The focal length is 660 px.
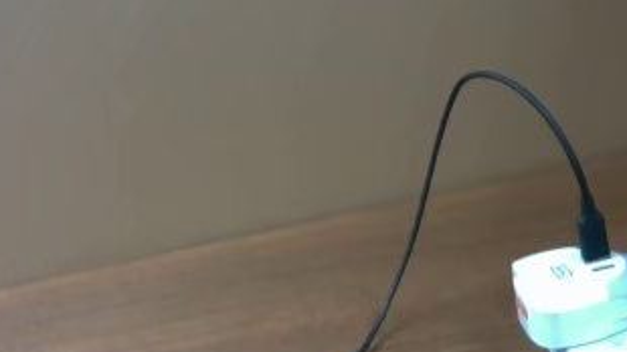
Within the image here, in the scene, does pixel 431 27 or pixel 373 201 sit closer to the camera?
pixel 431 27

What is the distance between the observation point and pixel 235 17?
572 millimetres

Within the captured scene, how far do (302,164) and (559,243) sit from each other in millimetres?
245

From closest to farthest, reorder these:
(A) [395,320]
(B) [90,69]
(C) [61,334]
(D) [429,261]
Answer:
(A) [395,320], (D) [429,261], (C) [61,334], (B) [90,69]

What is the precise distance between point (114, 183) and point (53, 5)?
0.544 feet

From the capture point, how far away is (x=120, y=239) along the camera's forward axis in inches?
25.83

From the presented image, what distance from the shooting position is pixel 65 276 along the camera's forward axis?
0.668 m

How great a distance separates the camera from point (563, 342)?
334 millimetres

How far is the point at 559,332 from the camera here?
1.093ft

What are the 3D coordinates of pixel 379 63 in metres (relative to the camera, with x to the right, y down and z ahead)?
(0.058, -0.097, 0.582)

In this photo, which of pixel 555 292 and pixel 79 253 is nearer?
pixel 555 292

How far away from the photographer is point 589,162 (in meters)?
0.596

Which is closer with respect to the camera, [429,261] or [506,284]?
[506,284]

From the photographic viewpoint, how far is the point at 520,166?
0.611 meters

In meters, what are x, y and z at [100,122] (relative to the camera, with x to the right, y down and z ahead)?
(-0.195, -0.048, 0.611)

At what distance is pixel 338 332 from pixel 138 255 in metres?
0.289

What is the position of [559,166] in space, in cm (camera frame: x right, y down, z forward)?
(22.8, -0.8, 60.3)

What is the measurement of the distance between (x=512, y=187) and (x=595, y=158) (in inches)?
3.33

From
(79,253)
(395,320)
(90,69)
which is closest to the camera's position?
(395,320)

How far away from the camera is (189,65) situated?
589 mm

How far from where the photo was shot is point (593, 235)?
1.121ft

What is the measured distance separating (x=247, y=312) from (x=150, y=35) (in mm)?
255

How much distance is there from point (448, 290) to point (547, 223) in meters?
0.111
